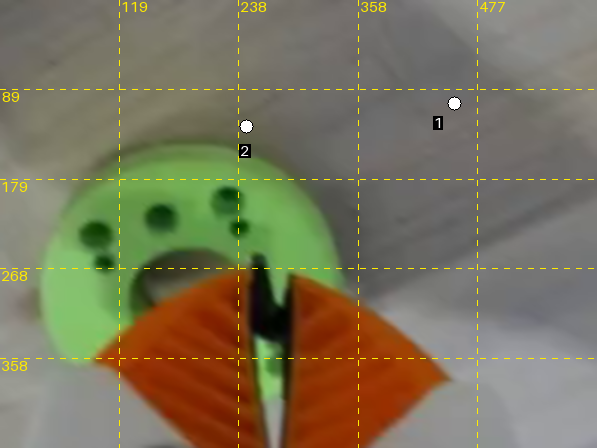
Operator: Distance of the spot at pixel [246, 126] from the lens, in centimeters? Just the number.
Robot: 24.5
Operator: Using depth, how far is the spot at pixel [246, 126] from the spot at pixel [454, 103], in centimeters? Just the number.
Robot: 6.0
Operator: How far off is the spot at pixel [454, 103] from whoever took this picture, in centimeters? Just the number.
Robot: 24.7
